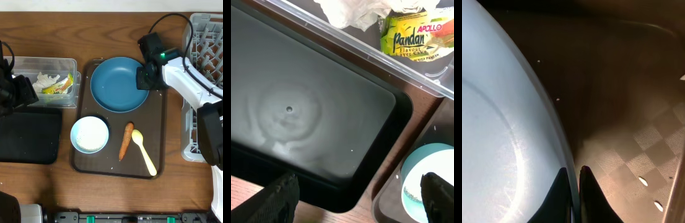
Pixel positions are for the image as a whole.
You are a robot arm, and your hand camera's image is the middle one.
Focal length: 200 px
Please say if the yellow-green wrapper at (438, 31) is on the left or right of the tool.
right
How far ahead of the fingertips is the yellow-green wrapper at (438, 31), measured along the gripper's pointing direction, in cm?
19.4
